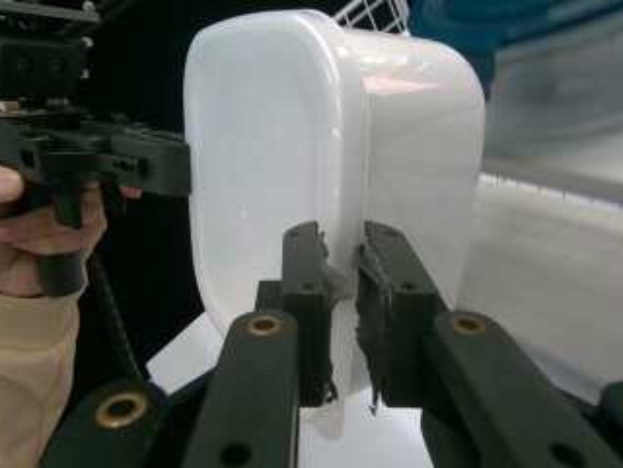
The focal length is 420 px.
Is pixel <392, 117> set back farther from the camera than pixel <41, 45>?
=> No.
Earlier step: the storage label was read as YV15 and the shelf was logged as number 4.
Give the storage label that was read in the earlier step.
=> YV15
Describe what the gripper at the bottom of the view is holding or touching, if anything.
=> Its two black jaws are gripping the edge of a white plastic container.
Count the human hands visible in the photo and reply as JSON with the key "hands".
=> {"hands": 1}
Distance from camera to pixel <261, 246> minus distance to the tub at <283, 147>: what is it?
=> 2.8 centimeters.
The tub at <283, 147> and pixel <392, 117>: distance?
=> 3.6 centimeters.
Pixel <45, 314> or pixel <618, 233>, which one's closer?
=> Pixel <45, 314>.
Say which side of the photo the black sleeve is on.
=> Left, but the sleeve is beige.
